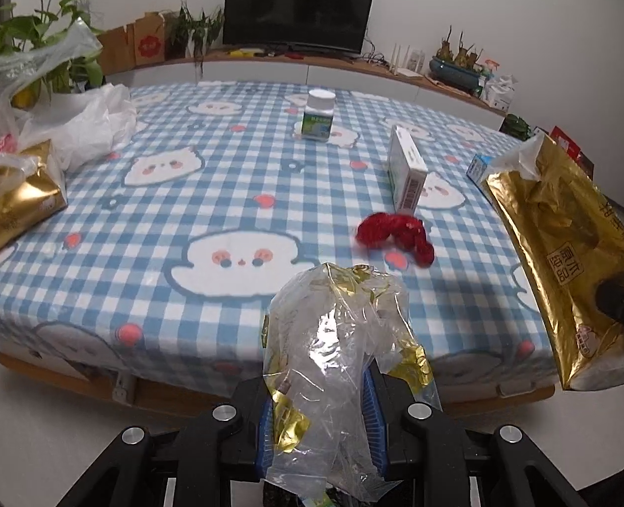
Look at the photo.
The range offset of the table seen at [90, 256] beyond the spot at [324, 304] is 130 mm.
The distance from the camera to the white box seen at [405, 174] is 294 mm.
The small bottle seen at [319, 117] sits 391 mm from the camera.
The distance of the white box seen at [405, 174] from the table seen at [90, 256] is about 320 mm.
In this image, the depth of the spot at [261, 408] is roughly 77 mm.
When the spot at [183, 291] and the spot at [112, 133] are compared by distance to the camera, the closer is the spot at [183, 291].
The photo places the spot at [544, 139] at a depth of 149 mm.
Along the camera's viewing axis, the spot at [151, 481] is 51 mm out.
